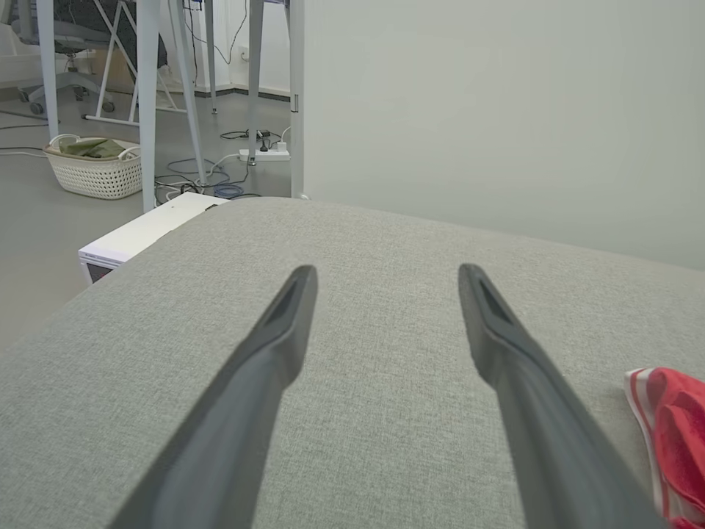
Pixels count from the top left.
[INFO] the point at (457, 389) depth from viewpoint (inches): 10.0
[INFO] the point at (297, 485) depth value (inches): 8.1
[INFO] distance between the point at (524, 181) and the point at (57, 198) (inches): 61.2
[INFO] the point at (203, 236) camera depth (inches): 16.8
